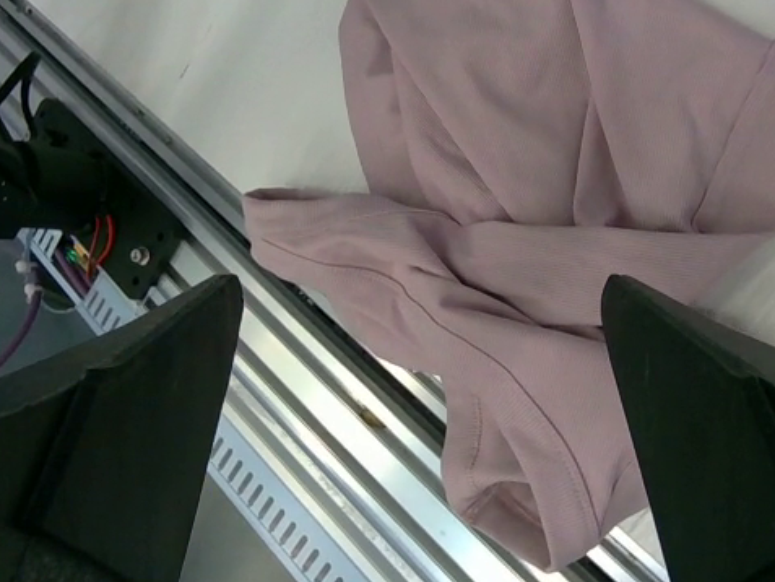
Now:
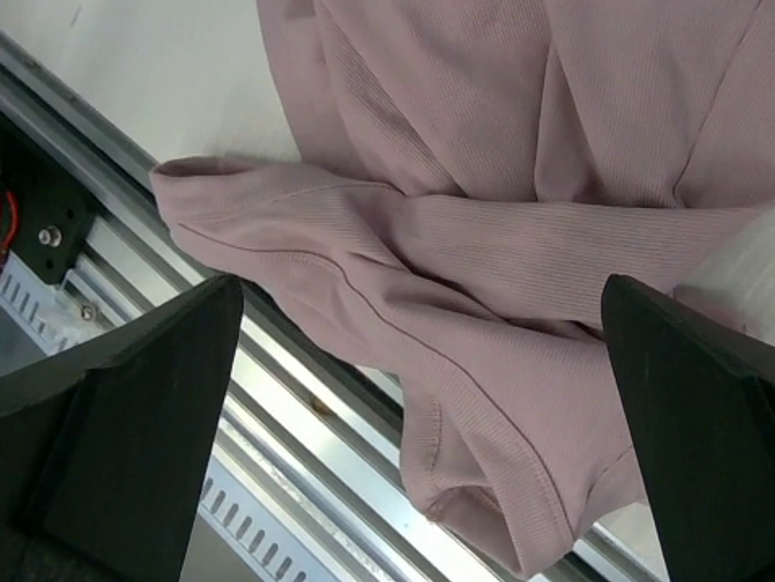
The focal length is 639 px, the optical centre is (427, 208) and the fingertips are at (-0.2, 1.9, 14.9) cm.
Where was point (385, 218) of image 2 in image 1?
[443, 240]
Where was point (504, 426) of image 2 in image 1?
[540, 421]
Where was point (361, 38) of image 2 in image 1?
[432, 91]
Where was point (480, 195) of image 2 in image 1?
[526, 221]
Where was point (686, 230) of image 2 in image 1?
[701, 251]
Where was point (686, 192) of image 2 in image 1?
[701, 221]
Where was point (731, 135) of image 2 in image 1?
[740, 175]
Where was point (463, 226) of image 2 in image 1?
[510, 246]
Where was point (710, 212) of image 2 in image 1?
[721, 236]
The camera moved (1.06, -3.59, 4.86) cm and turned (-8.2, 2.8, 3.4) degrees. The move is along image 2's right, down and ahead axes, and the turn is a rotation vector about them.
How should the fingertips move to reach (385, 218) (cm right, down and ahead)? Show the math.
Match in image 1: (443, 240)
Lens distortion: small
Corrected for the turn = (443, 240) rotated by (8.2, -2.8, -3.4) degrees = (411, 148)
Disparity in y = 148 - 218 = -70 px
Pixels from centre = 148 - 208 = -60 px
Depth = (focal length · move down - pixels from centre · move ahead) / disparity = (639 · (-3.59) - (-60) · 4.86) / (-70) = (-2294.01 - (-291.6)) / (-70) = -2002.41 / (-70) = 28.6 cm
Right of the camera = (x - centre x) · depth / focal length = (385 - 427) · 28.6 / 639 = -1.9 cm
Down from the camera = (y - centre y) · depth / focal length = (218 - 208) · 28.6 / 639 = 0.4 cm
Offset = (right, down, depth) - fingertips = (-1.9, 0.4, 28.6) - (-0.2, 1.9, 14.9) = (-1.7, -1.5, 13.7) cm
Between the fingers? no
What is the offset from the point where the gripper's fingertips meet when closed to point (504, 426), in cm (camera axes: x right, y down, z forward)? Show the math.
Match in image 1: (540, 421)
Lens distortion: small
Corrected for the turn = (540, 421) rotated by (8.2, -2.8, -3.4) degrees = (514, 316)
Disparity in y = 316 - 426 = -110 px
Pixels from centre = 316 - 208 = 108 px
Depth = (focal length · move down - pixels from centre · move ahead) / disparity = (639 · (-3.59) - 108 · 4.86) / (-110) = (-2294.01 - 524.88) / (-110) = -2818.89 / (-110) = 25.6 cm
Right of the camera = (x - centre x) · depth / focal length = (504 - 427) · 25.6 / 639 = 3.1 cm
Down from the camera = (y - centre y) · depth / focal length = (426 - 208) · 25.6 / 639 = 8.7 cm
Offset = (right, down, depth) - fingertips = (3.1, 8.7, 25.6) - (-0.2, 1.9, 14.9) = (3.3, 6.8, 10.7) cm
Between the fingers? no
